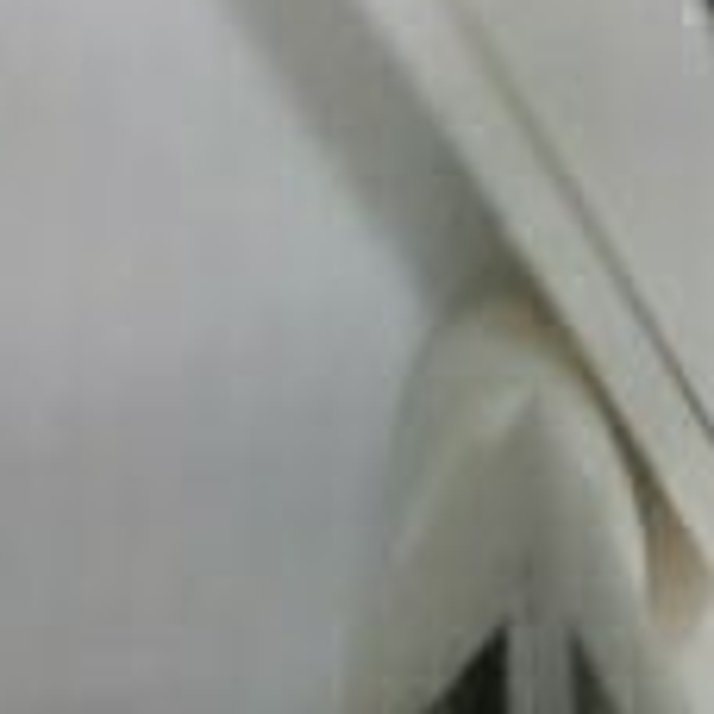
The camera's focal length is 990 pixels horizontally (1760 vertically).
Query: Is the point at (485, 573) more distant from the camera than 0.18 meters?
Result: no
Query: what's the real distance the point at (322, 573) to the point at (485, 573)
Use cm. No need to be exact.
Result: about 6 centimeters
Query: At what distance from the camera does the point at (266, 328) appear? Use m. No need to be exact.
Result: about 0.15 meters
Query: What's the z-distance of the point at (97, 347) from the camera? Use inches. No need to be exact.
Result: about 6 inches
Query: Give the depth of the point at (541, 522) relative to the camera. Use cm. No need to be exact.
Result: about 10 centimeters
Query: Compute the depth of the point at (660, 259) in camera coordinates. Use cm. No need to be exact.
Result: about 12 centimeters
